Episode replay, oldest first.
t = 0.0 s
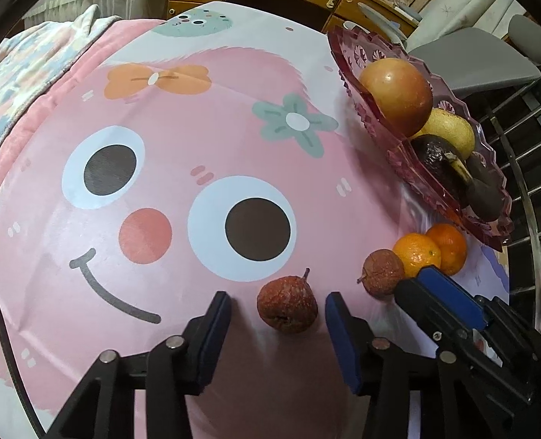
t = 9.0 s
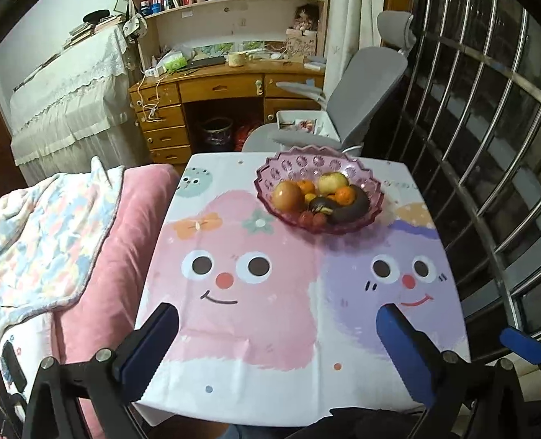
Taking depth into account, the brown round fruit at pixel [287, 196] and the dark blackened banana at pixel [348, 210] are 4.7 inches apart.
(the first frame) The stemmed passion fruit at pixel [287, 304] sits 4.2 inches from the camera.
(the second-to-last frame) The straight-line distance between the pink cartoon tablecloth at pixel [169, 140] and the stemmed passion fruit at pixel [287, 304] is 5.3 inches.
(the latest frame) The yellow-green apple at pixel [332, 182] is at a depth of 19.3 inches.
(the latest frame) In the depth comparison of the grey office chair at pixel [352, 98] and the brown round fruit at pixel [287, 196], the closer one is the brown round fruit.
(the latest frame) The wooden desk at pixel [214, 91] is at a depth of 46.3 inches.
